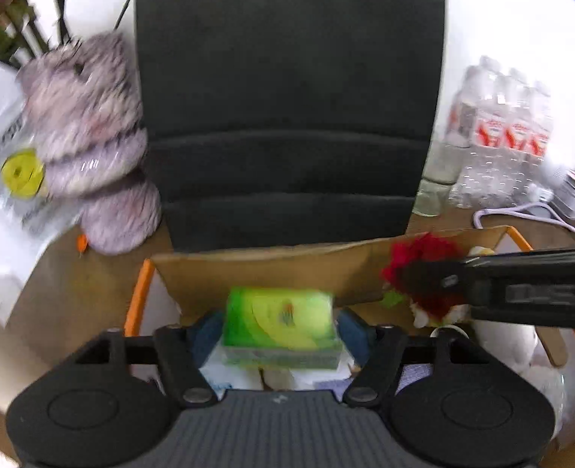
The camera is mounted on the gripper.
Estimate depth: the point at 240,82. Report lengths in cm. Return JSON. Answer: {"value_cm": 19.8}
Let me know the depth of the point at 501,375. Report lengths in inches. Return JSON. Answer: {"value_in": 2.1}
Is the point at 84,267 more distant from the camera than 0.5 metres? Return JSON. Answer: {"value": false}
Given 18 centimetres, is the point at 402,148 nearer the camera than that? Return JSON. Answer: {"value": false}
